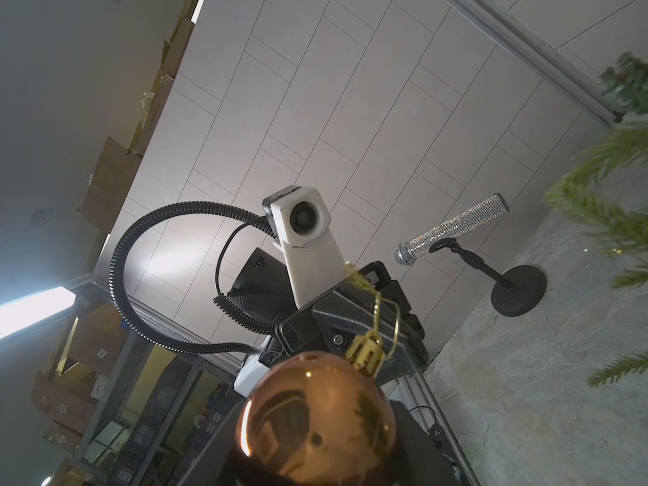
- the spot at (x=438, y=26) camera range: 25.4 in.
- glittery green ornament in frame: 0.
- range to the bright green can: Not visible.
